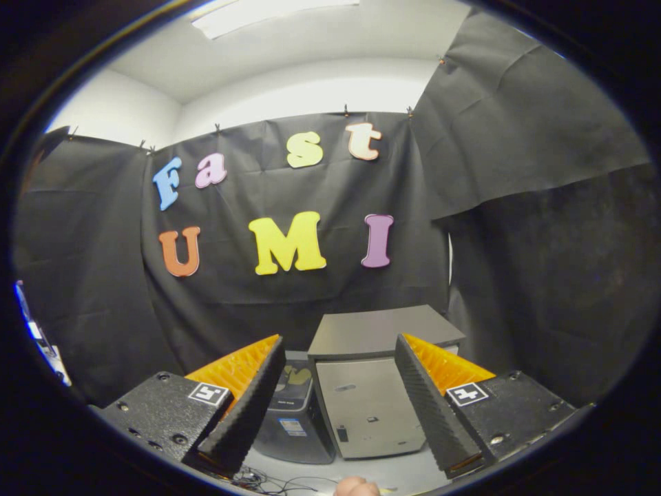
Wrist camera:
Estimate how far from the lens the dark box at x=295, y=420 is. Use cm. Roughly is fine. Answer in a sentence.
The camera is separated from the dark box at x=295, y=420 by 44cm.
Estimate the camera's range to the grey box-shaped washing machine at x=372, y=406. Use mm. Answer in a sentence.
The grey box-shaped washing machine at x=372, y=406 appears at a camera distance of 385mm.
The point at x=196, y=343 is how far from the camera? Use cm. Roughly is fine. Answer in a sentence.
The estimated depth of the point at x=196, y=343 from the camera is 98cm.
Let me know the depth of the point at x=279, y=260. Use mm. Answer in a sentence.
In camera coordinates, the point at x=279, y=260 has a depth of 987mm.
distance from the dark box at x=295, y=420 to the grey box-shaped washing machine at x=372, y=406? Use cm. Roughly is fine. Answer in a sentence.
The vector from the dark box at x=295, y=420 to the grey box-shaped washing machine at x=372, y=406 has a length of 24cm.
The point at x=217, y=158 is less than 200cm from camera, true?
yes
